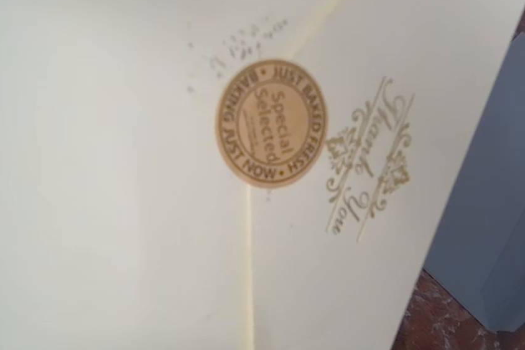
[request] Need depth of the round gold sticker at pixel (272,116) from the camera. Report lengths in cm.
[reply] 8.7 centimeters
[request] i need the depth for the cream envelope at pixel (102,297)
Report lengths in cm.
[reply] 8.3 centimeters
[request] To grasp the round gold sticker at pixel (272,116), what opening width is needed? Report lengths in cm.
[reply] 2.3 centimeters
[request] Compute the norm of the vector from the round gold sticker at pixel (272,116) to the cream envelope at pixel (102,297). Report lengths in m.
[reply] 0.048 meters
